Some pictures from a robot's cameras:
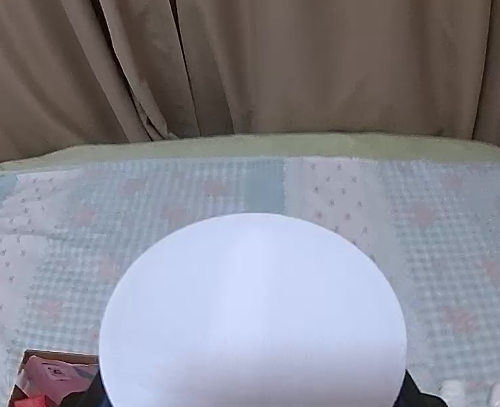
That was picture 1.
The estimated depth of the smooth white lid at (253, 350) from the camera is 3 inches.
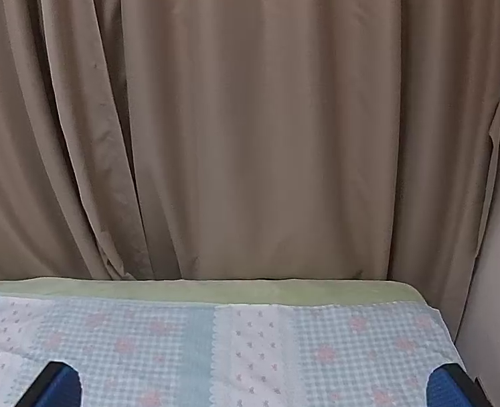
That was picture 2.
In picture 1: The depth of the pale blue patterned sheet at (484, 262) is 21 inches.
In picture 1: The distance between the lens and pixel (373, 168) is 28 inches.
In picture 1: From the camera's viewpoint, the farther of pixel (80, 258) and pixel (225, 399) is pixel (80, 258).
